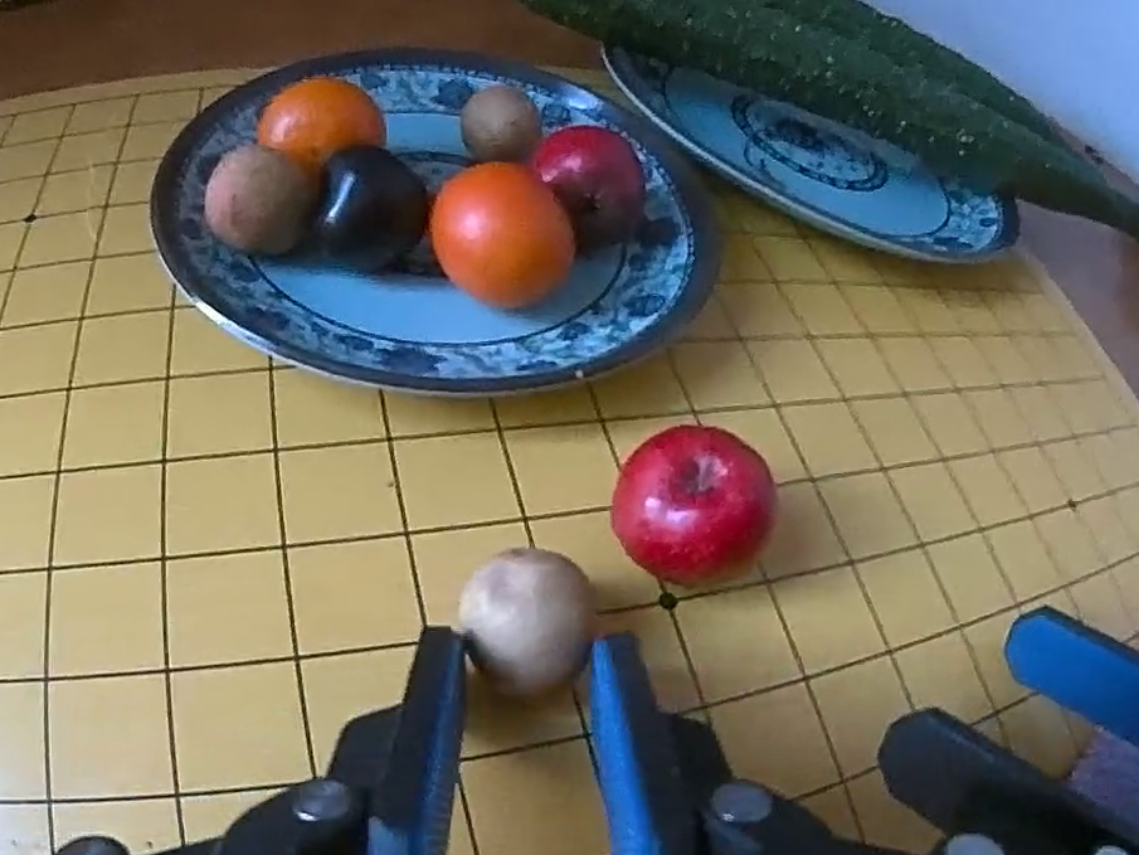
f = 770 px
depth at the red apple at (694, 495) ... 0.130 m
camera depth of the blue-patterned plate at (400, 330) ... 0.170 m
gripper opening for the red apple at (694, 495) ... 0.029 m
